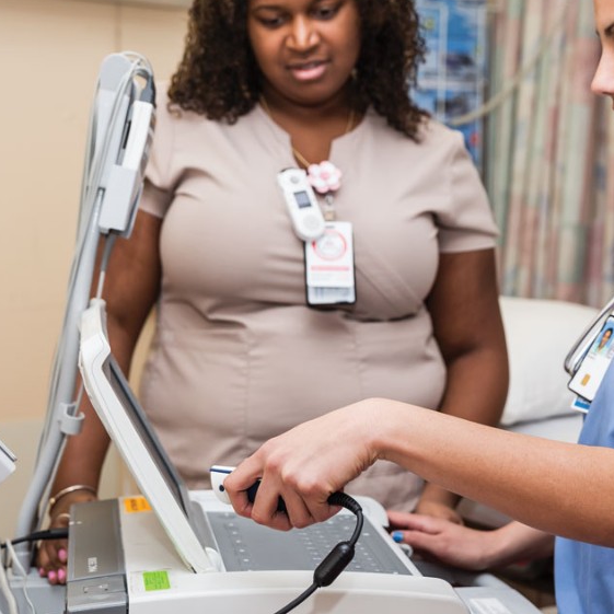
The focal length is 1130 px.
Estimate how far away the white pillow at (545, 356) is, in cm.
240.4
